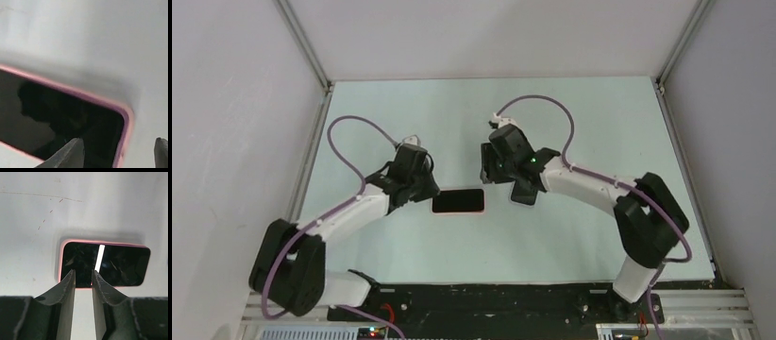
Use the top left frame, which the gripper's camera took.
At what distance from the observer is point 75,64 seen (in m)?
0.254

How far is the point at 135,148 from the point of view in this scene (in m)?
0.235

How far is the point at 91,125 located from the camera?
0.235 meters

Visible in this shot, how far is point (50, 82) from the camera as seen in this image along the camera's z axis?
0.831ft

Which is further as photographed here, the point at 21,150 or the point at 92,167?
the point at 21,150

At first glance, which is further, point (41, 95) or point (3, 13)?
point (3, 13)

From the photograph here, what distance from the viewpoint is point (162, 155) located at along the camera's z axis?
11.8cm

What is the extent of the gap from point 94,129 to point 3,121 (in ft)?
0.313

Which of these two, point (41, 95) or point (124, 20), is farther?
point (41, 95)

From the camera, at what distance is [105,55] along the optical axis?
24.1cm

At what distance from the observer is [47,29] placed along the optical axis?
26.3 centimetres

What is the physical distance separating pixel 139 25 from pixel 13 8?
0.401 ft

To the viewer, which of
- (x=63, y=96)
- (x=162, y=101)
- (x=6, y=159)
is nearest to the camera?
(x=162, y=101)

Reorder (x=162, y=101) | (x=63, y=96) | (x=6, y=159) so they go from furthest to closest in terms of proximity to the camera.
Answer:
(x=6, y=159)
(x=63, y=96)
(x=162, y=101)

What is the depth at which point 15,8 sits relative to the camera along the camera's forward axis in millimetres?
275

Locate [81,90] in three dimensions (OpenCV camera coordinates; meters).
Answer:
(-0.002, 0.005, 0.252)

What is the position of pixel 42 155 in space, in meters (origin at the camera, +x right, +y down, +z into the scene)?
(-0.038, 0.066, 0.260)

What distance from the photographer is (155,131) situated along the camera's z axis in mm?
227

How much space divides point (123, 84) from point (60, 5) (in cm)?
8.9

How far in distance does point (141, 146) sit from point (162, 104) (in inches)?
1.61

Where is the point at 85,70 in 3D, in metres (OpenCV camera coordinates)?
(0.002, -0.012, 0.250)

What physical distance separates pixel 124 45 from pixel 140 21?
0.023 meters

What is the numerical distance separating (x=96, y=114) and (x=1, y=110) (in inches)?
3.89
